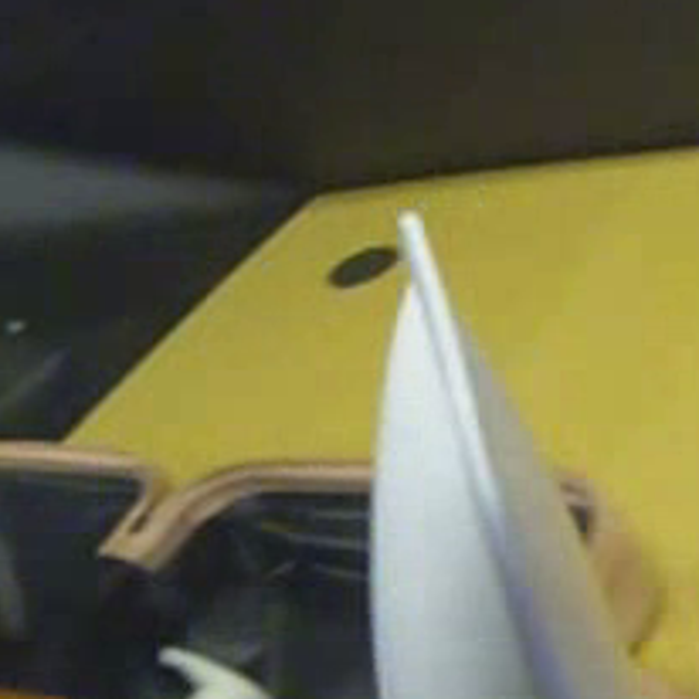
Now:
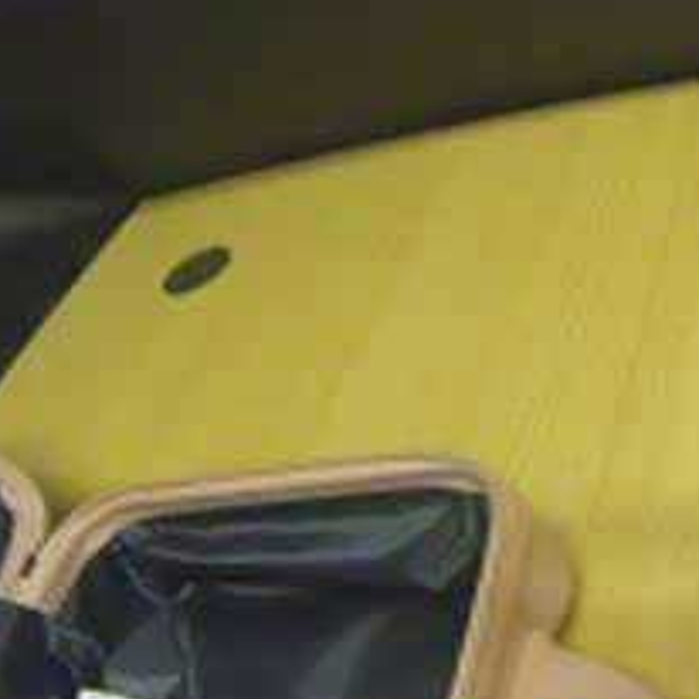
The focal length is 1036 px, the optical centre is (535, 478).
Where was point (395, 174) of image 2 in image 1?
[572, 197]
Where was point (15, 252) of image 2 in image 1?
[185, 230]
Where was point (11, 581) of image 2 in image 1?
[121, 539]
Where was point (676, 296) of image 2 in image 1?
out of view
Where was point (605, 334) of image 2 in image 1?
out of view
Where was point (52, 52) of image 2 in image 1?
[251, 34]
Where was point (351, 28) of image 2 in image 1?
[547, 48]
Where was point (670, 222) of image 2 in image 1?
out of view
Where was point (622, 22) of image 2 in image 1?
out of view
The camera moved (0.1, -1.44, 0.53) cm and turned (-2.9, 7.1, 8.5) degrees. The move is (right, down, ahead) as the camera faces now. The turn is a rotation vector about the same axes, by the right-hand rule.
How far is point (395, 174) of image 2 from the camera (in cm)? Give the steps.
Match in image 1: (572, 197)
Lens distortion: too large to triangulate
Depth ~ 62.6 cm
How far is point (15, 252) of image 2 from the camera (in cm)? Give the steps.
Match in image 1: (185, 230)
Lens distortion: too large to triangulate
Depth ~ 68.5 cm
